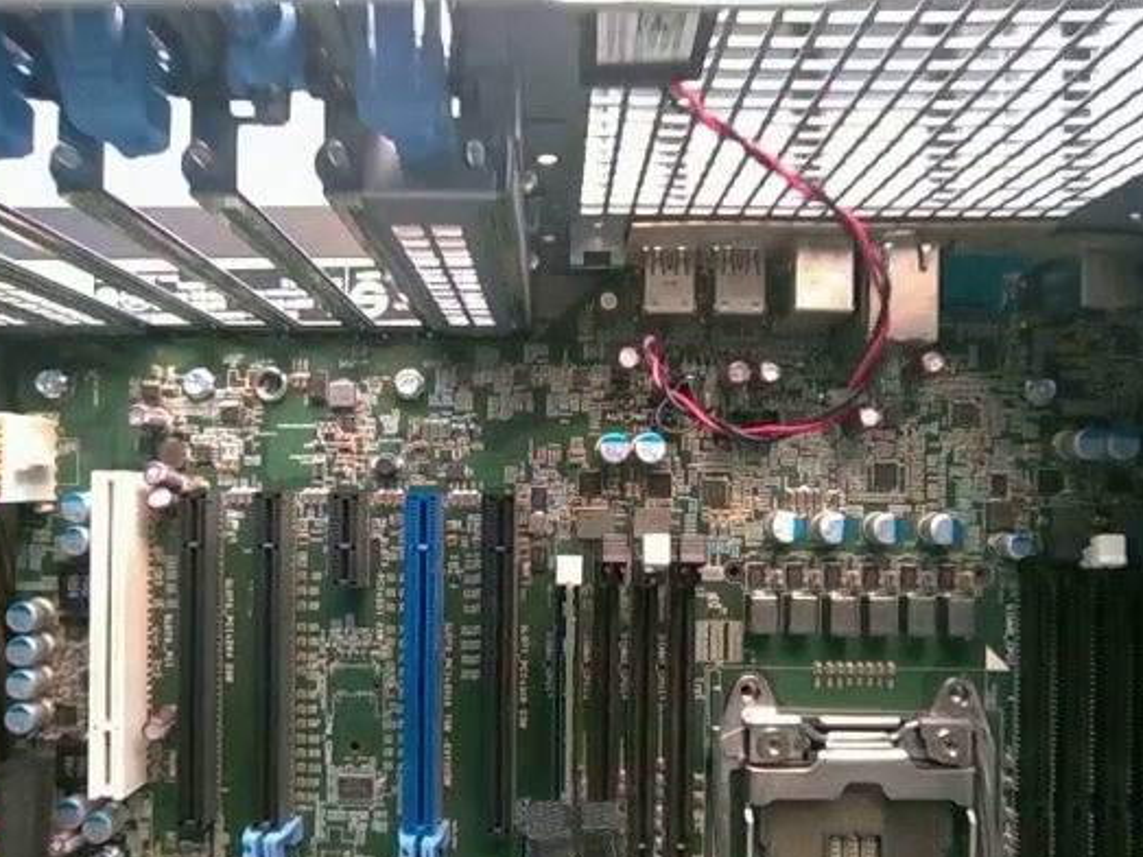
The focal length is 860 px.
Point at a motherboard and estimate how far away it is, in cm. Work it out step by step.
Position in the image: (440, 589)
Endpoints: (35, 651), (1030, 611)
Span in pixels = sqrt((1030 - 35)^2 + (651 - 611)^2) = 996 px
True span ≈ 27.2 cm
Depth = focal length * true span / span in pixels = 860 * 27.2 / 996 = 23.5 cm
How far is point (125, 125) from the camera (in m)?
0.121
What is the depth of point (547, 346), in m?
0.237
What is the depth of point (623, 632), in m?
0.233
